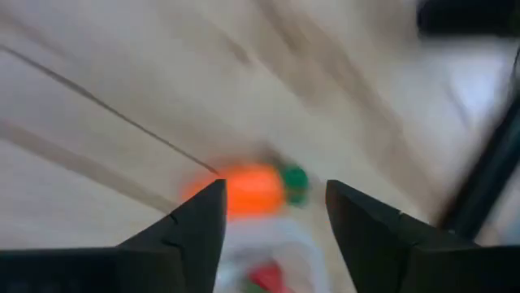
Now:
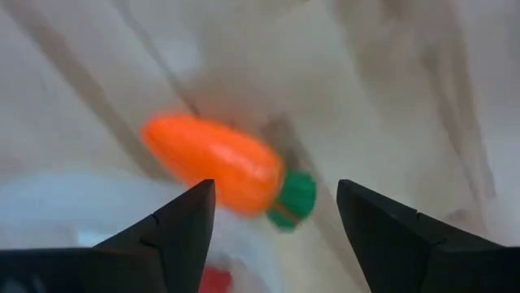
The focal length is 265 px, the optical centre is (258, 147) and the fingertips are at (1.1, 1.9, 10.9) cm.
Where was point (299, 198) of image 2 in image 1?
[299, 184]
